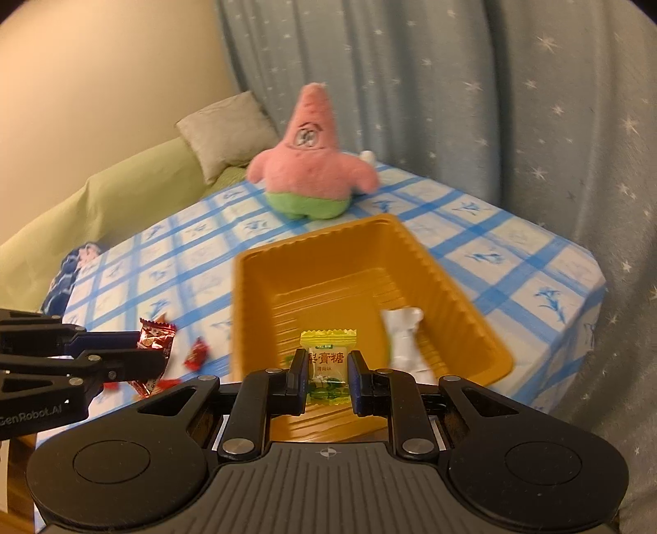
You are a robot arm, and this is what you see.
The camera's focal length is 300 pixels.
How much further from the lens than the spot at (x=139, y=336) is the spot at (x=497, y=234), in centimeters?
About 26.6 cm
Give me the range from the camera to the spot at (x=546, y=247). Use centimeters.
About 39.2 cm
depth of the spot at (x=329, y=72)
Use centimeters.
About 80.8 cm
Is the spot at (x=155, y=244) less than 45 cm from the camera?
No
